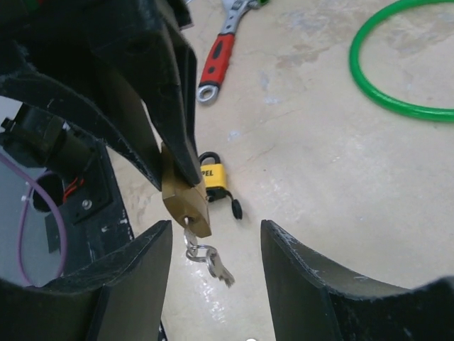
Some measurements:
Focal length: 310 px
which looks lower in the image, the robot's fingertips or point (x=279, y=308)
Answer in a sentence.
In the image, point (x=279, y=308) appears lower than the robot's fingertips.
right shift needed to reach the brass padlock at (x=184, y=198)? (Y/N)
N
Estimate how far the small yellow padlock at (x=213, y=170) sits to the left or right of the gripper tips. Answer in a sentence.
The off-center distance of the small yellow padlock at (x=213, y=170) from the gripper centerline is 3 millimetres to the left.
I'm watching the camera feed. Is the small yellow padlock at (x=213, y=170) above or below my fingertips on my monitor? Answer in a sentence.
In the photo, the small yellow padlock at (x=213, y=170) is above the fingertips.
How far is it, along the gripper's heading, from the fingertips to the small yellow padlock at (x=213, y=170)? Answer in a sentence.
The along-axis distance from the fingertips to the small yellow padlock at (x=213, y=170) works out to 176 millimetres.
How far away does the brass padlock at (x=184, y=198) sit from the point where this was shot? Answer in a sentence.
The camera depth at the brass padlock at (x=184, y=198) is 178 millimetres.
